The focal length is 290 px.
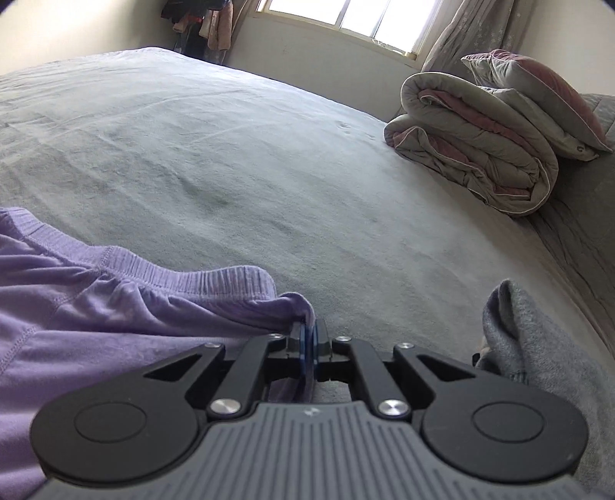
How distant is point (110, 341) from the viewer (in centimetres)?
9.7

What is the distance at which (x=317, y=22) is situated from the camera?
1736 millimetres

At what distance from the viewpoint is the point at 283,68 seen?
1958mm

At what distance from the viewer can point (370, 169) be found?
0.450 m

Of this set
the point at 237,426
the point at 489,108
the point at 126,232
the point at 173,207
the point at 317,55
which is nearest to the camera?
the point at 237,426

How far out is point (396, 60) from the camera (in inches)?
68.39

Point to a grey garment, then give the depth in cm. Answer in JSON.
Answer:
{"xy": [538, 339], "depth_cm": 10.4}

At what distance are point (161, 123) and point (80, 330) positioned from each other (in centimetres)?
34.8

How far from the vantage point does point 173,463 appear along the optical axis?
3.6cm

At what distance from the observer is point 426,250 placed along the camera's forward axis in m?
0.291

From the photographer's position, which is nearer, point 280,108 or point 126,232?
point 126,232

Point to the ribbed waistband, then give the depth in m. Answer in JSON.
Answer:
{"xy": [215, 283], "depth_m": 0.141}

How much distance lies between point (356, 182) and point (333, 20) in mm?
2295

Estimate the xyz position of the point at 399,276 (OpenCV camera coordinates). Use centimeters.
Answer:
(7.8, 1.9, 23.7)

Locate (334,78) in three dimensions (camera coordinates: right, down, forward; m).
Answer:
(0.201, -1.377, 1.926)

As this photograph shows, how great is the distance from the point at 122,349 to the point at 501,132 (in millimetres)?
828

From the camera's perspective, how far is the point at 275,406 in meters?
0.055

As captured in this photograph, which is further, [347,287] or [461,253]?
[461,253]

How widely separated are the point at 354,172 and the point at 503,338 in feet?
1.068
